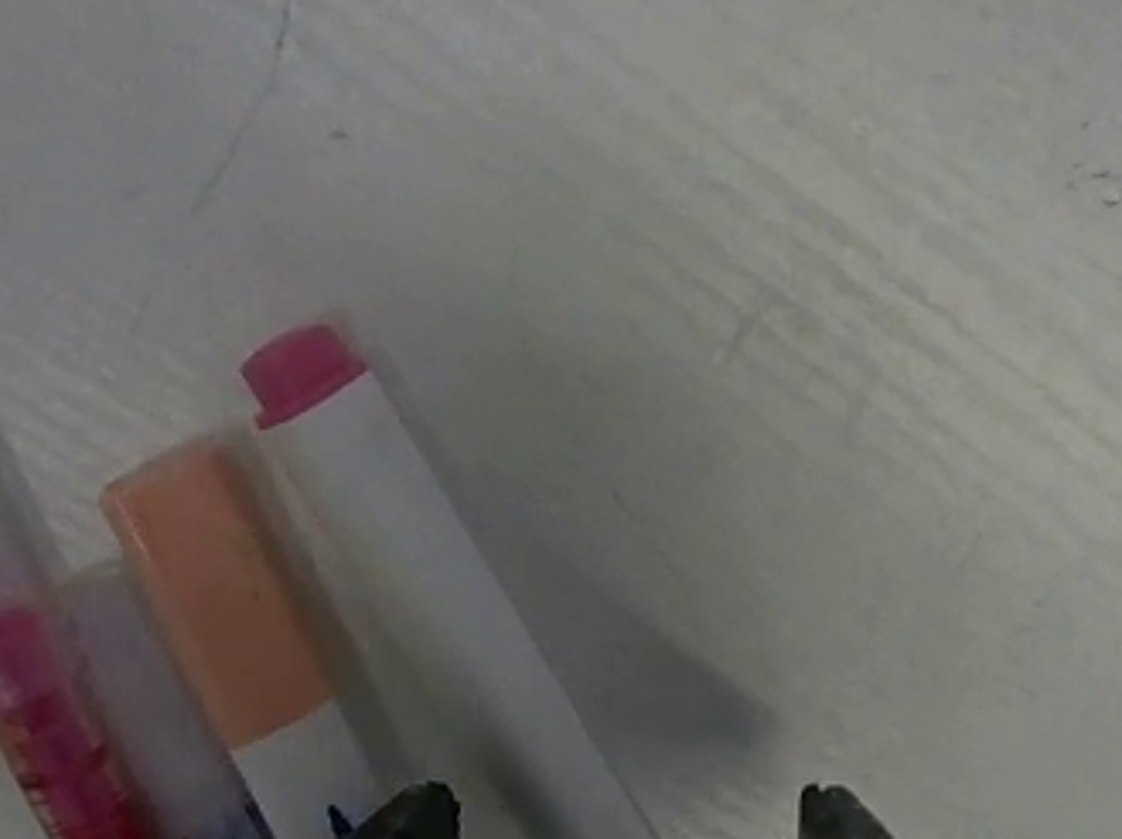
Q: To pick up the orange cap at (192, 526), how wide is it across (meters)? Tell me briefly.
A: From the image, the width of the orange cap at (192, 526) is estimated at 0.015m.
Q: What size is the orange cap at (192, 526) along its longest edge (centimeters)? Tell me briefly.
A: Physically, the orange cap at (192, 526) is about 3.2cm in length.
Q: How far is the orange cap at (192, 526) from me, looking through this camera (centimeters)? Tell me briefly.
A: Looking through the camera, the orange cap at (192, 526) is about 14.0cm away.
